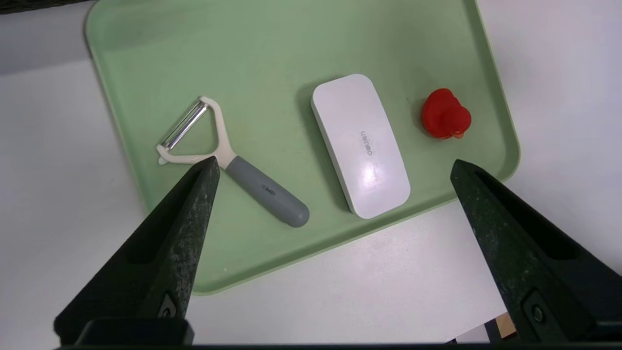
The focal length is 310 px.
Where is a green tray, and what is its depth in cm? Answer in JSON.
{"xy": [146, 59], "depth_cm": 27.4}
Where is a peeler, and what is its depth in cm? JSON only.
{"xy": [233, 163], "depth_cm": 27.1}
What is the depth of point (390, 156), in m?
0.29
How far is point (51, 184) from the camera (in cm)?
25.6
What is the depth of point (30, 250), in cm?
25.0
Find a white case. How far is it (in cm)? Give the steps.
Position in the image: (362, 144)
Edges: (336, 79), (387, 211)
Span in pixels = sqrt((387 - 336)^2 + (211 - 79)^2) = 142 px
True span: about 13.0 cm
Depth = focal length * true span / span in pixels = 310 * 13.0 / 142 = 28.4 cm
